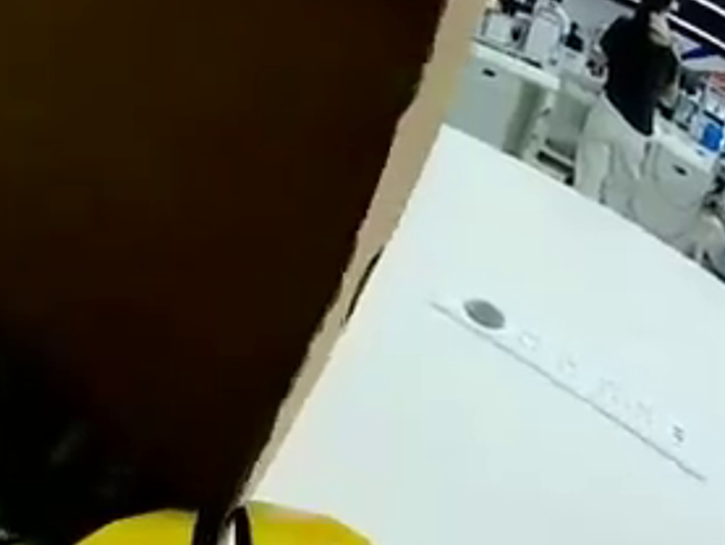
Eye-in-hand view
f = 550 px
the spot at pixel (519, 121) depth (from camera)	118.0 in
camera depth of the spot at pixel (524, 231)	26.4 in
the spot at pixel (438, 451) depth (from camera)	12.5 in
